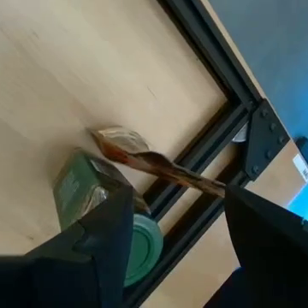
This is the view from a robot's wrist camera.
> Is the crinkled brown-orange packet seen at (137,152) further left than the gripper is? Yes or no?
Yes.
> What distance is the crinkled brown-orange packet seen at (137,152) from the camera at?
The crinkled brown-orange packet seen at (137,152) sits about 7.9in away.
